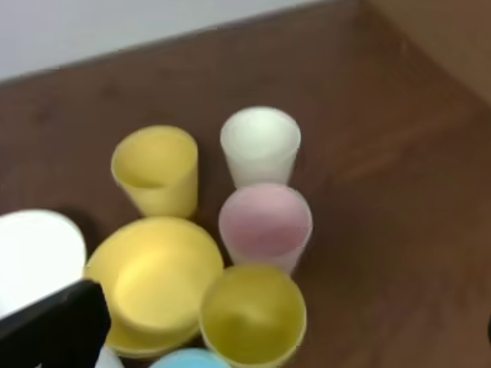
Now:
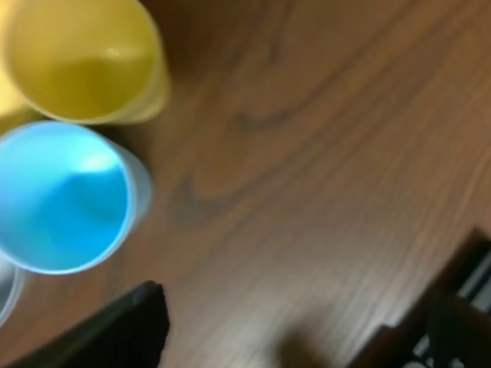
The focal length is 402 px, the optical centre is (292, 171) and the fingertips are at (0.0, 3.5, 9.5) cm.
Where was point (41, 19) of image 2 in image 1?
[230, 285]
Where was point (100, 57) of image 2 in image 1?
[240, 314]
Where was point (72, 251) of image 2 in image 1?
out of view
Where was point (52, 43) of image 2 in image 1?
[228, 299]
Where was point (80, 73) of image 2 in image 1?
[229, 323]
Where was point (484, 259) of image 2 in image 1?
out of view
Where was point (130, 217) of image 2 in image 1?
out of view
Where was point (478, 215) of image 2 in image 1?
out of view
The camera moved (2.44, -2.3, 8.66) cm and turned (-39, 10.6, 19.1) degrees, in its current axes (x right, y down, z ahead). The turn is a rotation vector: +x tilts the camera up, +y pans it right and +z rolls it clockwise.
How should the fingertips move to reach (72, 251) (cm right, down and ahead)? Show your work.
In image 1: out of view, so can't triangulate
Estimated depth ≈ 22.3 cm
Right of the camera = (x - centre x) * depth / focal length = (72 - 292) * 22.3 / 402 = -12.2 cm
Down from the camera = (y - centre y) * depth / focal length = (251 - 171) * 22.3 / 402 = 4.4 cm
From the fingertips = (right, down, depth) - fingertips = (-12.2, 4.4, 22.3) - (0.0, 3.5, 9.5) = (-12.2, 0.9, 12.8) cm
Would closing now pinch that exact spot? no
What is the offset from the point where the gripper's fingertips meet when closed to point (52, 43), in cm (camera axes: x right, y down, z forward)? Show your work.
In image 1: (228, 299)
Lens distortion: small
With the camera's turn undone = (228, 299) rotated by (39, -10.6, -19.1) degrees = (147, 47)
Parallax in x = 147 - 52 = 95 px
Pixels from centre = 147 - 292 = -145 px
Depth = (focal length * move right - pixels from centre * move ahead) / parallax = (402 * 2.44 - (-145) * 8.66) / 95 = (980.88 - (-1255.7)) / 95 = 2236.58 / 95 = 23.5 cm
Right of the camera ≈ -14.2 cm
Down from the camera ≈ -7.6 cm
From the fingertips = (right, down, depth) - fingertips = (-14.2, -7.6, 23.5) - (0.0, 3.5, 9.5) = (-14.2, -11.1, 14.0) cm
Would closing now pinch that exact spot? no
